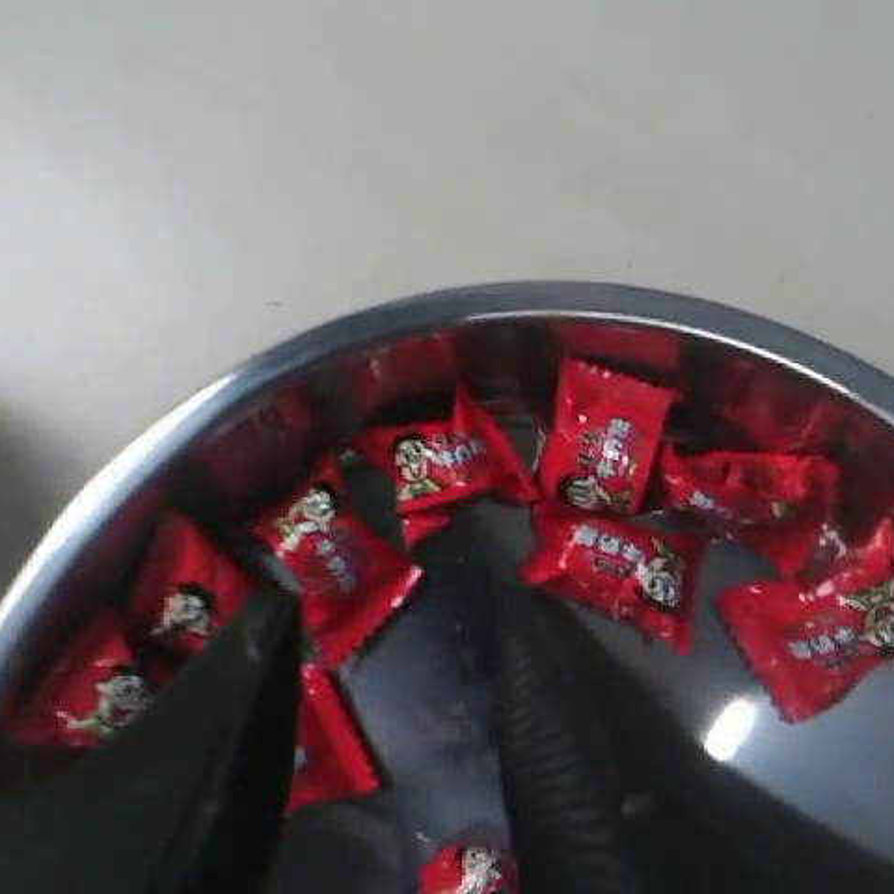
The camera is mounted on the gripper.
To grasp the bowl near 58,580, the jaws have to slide left.
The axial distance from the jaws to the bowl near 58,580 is 53 millimeters.
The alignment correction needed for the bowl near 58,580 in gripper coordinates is 66 millimeters to the left and 20 millimeters down.
